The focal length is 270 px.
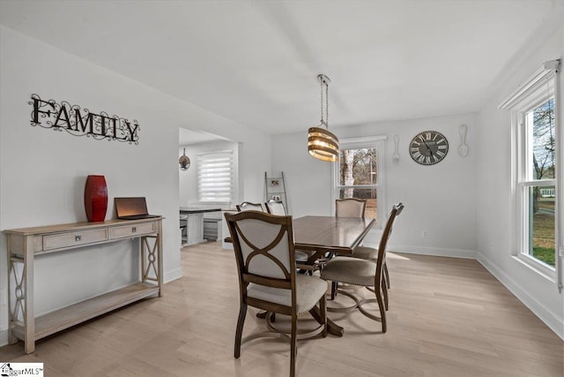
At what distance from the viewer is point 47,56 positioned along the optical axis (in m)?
2.27

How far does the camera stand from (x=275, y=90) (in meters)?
3.32

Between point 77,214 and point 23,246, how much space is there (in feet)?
1.95

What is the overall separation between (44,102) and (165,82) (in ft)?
3.77

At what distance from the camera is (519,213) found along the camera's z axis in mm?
2859

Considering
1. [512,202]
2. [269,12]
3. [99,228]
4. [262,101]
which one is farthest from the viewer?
[262,101]

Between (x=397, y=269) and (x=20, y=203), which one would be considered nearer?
(x=20, y=203)

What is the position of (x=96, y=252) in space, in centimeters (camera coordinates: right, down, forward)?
(-187, 64, 268)

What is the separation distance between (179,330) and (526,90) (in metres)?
3.77

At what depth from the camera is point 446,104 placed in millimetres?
3941

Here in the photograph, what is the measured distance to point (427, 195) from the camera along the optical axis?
4.64 meters

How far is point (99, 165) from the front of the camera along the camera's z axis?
8.80ft

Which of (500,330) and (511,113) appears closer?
(500,330)

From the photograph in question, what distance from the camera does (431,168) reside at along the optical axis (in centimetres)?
462

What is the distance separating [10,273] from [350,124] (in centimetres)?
495

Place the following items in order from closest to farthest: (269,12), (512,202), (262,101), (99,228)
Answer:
(269,12) < (99,228) < (512,202) < (262,101)

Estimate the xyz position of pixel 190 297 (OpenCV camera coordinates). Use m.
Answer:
(-0.98, 1.18, 2.87)

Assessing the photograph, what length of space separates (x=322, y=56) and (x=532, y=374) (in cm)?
276

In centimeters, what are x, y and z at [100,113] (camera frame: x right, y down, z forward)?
(-184, -76, 269)

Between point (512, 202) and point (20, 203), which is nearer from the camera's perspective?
point (20, 203)

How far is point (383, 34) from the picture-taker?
212cm

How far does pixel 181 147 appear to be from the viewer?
687 centimetres

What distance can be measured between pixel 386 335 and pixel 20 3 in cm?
350
